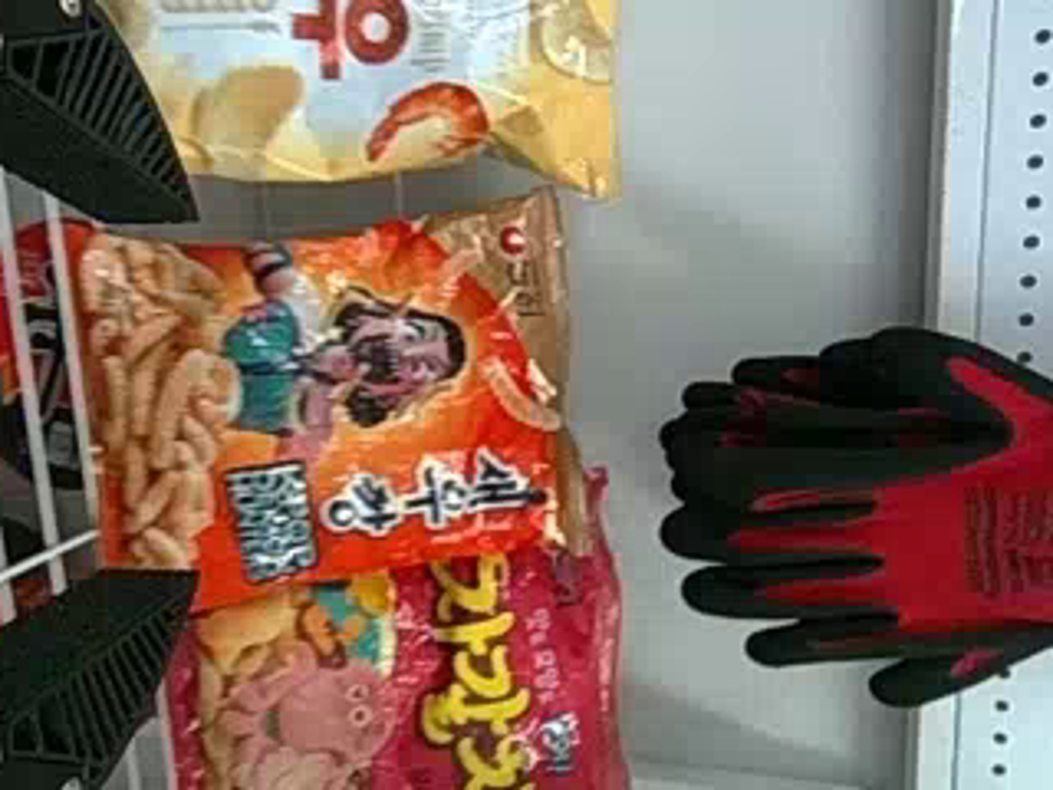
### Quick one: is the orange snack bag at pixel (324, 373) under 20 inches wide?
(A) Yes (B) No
A

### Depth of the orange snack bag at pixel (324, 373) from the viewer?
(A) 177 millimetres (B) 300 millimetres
B

